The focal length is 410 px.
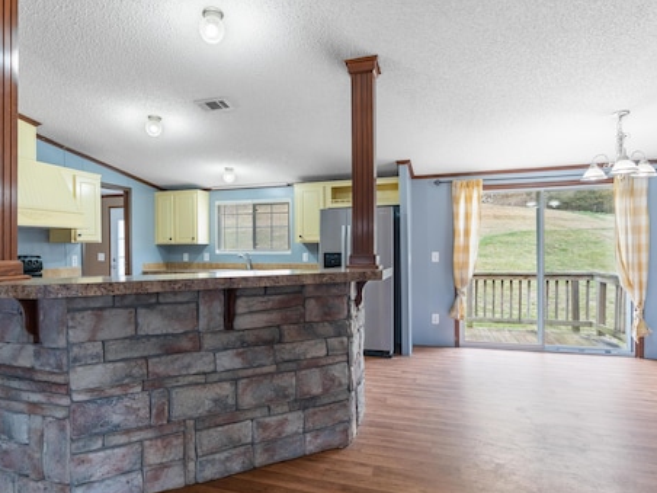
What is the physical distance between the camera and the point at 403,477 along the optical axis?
2122mm

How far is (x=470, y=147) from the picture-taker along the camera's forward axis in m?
4.33

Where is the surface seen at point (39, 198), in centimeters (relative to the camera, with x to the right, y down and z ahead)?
(-256, -42, 342)

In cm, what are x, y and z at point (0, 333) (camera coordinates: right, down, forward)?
(-148, 39, 171)

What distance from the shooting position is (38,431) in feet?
5.50

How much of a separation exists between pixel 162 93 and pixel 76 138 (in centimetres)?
156

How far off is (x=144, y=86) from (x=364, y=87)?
175cm

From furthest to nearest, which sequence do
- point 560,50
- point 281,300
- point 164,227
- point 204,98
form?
point 164,227, point 204,98, point 560,50, point 281,300

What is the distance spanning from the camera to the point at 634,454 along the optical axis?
98.2 inches

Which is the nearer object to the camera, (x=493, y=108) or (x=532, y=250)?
(x=493, y=108)

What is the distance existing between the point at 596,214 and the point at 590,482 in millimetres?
3617

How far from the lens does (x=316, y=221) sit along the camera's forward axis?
5296mm

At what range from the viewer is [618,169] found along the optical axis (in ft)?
11.1

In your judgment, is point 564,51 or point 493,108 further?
point 493,108

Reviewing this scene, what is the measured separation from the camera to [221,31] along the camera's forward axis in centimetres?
223

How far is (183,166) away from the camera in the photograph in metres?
4.96

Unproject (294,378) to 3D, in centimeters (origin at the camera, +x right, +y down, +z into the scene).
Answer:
(-20, 74, 226)

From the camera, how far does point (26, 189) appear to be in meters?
3.31

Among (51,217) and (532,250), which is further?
(532,250)

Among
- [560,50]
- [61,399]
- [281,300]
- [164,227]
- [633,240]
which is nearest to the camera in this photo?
[61,399]

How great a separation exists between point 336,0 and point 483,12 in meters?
0.80

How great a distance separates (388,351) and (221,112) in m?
3.01

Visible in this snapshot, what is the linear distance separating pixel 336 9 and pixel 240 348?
1.91 m
